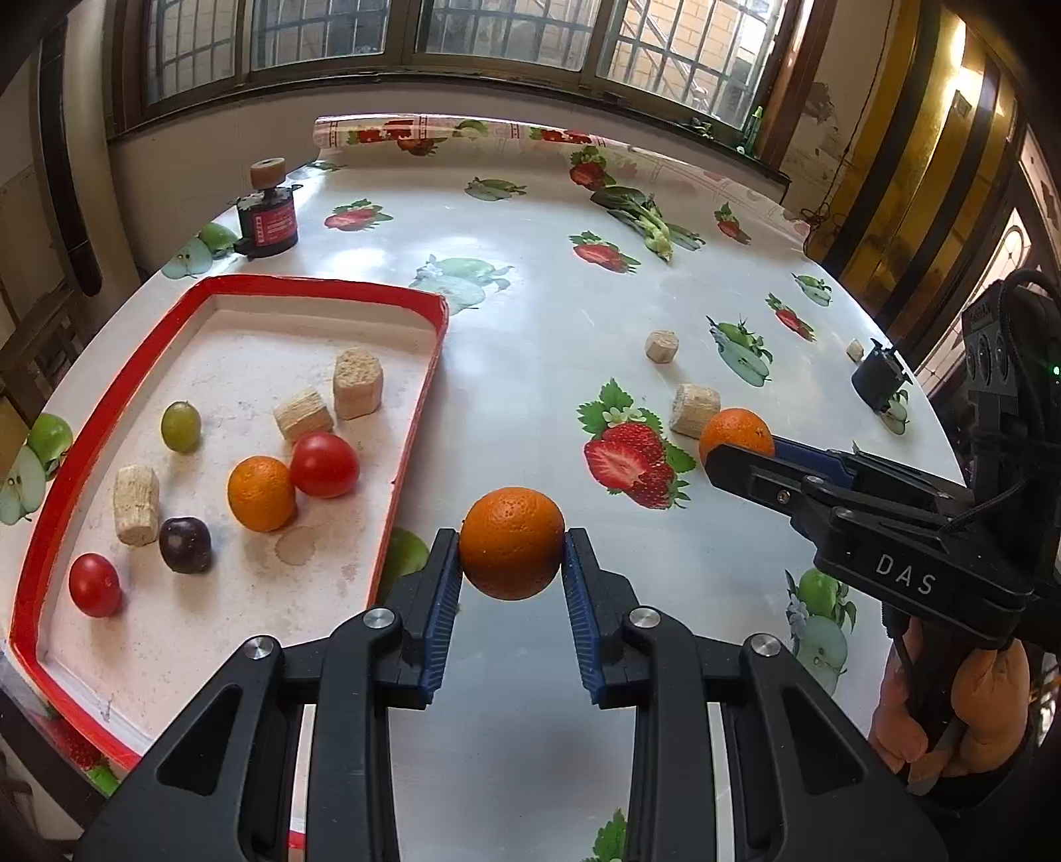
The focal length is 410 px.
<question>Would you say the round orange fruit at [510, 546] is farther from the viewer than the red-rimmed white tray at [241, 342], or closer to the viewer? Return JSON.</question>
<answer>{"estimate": "closer"}</answer>
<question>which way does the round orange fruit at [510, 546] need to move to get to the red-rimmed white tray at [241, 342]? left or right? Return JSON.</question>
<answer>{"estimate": "left"}</answer>
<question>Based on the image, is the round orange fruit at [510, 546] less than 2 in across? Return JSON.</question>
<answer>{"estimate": true}</answer>
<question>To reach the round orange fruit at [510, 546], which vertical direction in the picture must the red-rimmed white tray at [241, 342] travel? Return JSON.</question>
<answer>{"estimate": "down"}</answer>
